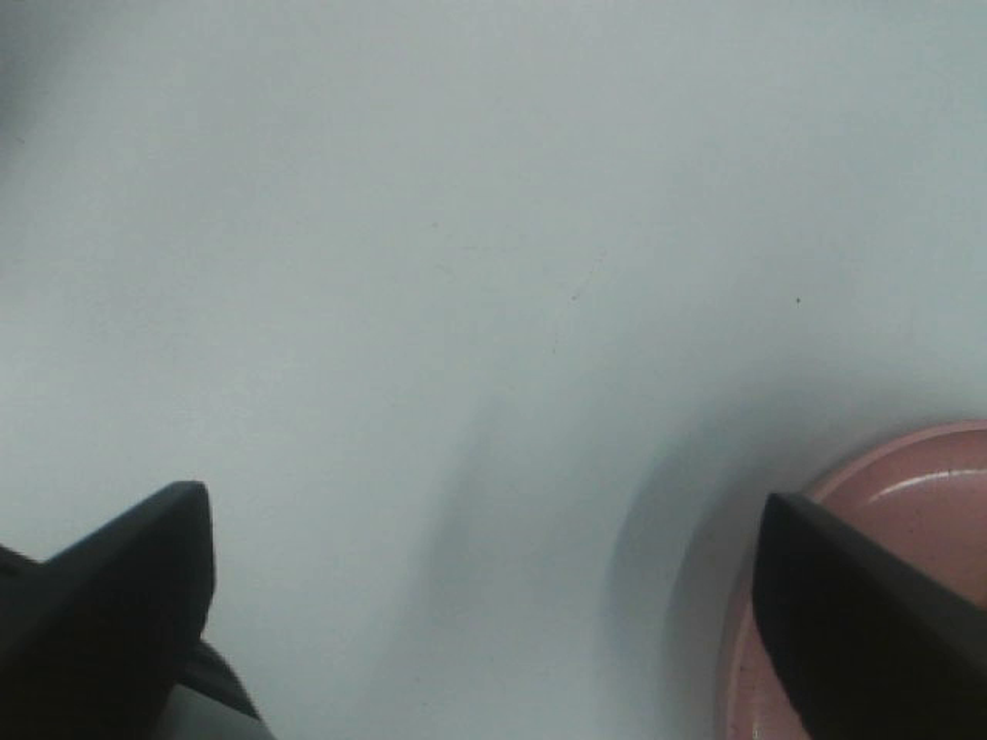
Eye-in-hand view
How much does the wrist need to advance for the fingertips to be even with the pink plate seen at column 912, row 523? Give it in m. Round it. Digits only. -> 0.13
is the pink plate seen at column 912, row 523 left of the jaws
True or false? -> false
